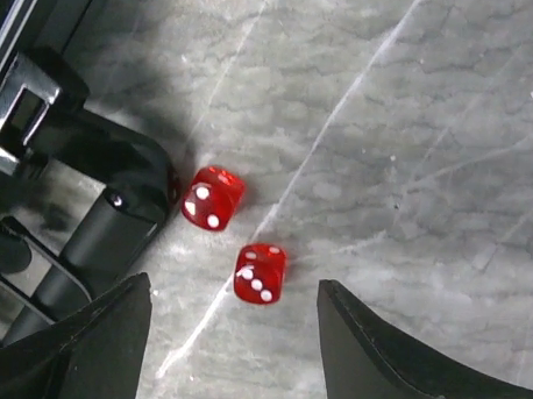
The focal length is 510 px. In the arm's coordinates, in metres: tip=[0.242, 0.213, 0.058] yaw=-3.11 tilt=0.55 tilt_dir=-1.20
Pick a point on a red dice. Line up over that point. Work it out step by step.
Red dice: at (215, 191)
Going straight down, the gripper lands at: (262, 230)
Offset right in the image ≈ -0.014 m
Offset up in the image ≈ 0.017 m
Image right, in the arm's axes = (cos(yaw), sin(yaw)) = (cos(-3.11), sin(-3.11)) = (-1.000, -0.032)
Image up, in the arm's axes = (-sin(yaw), cos(yaw)) = (0.032, -1.000)
Move = offset right · image right + offset up · image up = -0.014 · (-1.000, -0.032) + 0.017 · (0.032, -1.000) = (0.015, -0.017) m
Goal = tip + move = (0.242, 0.213) + (0.015, -0.017) = (0.257, 0.196) m
Distance to move = √(0.015² + (-0.017)²) = 0.023 m
Lined up before moving (within 0.02 m)? 0.023 ≥ 0.02, so no
